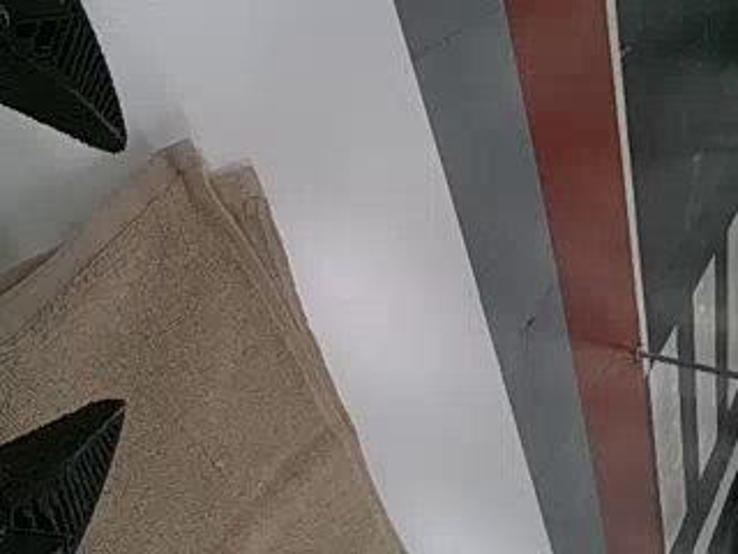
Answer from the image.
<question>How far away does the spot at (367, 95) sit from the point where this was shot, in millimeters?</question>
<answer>Looks like 328 millimeters.</answer>
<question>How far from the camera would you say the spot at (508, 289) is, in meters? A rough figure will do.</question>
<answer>The depth is 2.10 meters.</answer>
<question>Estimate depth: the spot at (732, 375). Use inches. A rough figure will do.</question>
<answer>Maybe 116 inches.</answer>
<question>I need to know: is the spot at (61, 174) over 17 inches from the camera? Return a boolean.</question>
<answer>False</answer>
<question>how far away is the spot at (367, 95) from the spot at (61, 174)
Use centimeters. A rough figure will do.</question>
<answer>Roughly 19 centimeters.</answer>
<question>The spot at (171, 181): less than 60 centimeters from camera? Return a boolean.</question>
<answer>True</answer>
